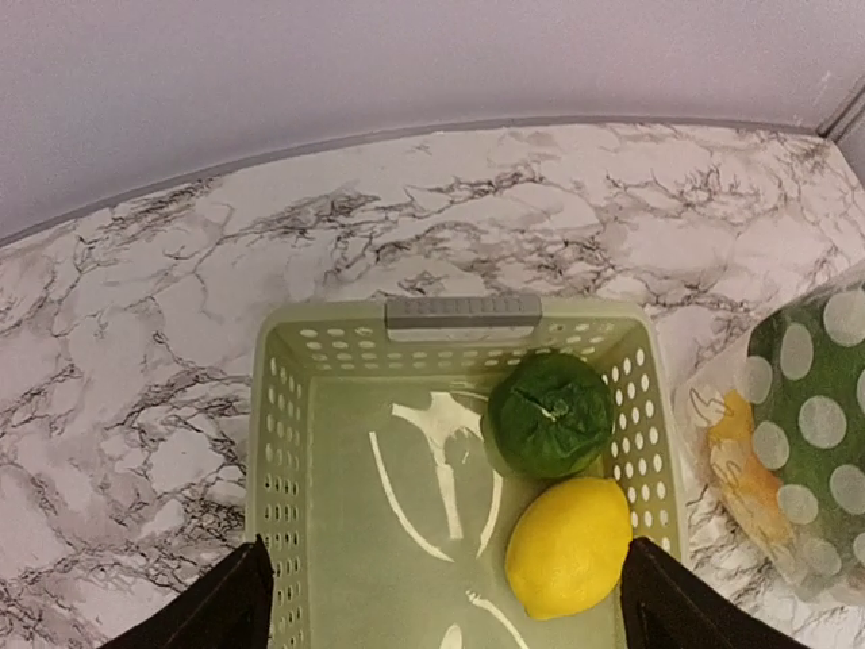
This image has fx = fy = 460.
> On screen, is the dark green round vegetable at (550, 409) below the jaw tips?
no
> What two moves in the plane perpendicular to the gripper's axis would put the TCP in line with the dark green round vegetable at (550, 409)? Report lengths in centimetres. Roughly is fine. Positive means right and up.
[6, -5]
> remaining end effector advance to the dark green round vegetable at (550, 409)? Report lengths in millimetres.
137
